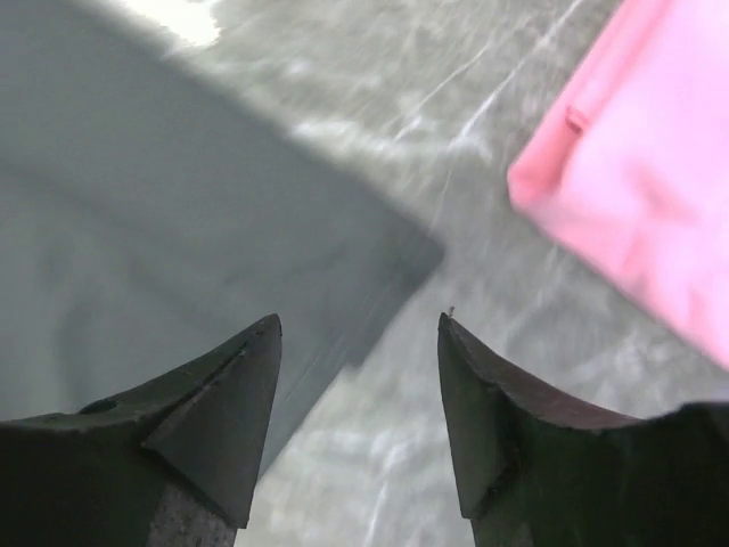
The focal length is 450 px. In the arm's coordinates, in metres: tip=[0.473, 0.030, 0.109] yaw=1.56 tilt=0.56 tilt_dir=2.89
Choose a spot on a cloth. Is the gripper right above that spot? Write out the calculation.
Cloth: pixel (621, 173)
Where the gripper would land: (340, 250)
Gap right in the picture: about 0.132 m
Gap up in the picture: about 0.039 m
Picture right, in the arm's axes = (cos(yaw), sin(yaw)) = (cos(1.56), sin(1.56)) = (0.011, 1.000)
Picture up, in the arm's axes = (-sin(yaw), cos(yaw)) = (-1.000, 0.011)
Move = gap right * picture right + gap up * picture up = 0.132 * (0.011, 1.000) + 0.039 * (-1.000, 0.011) = (-0.038, 0.132) m
Goal = tip + move = (0.473, 0.030) + (-0.038, 0.132) = (0.435, 0.162) m
Distance to move = sqrt((-0.038)^2 + 0.132^2) = 0.137 m
Lined up (within 0.02 m)? 0.137 >= 0.02, so no
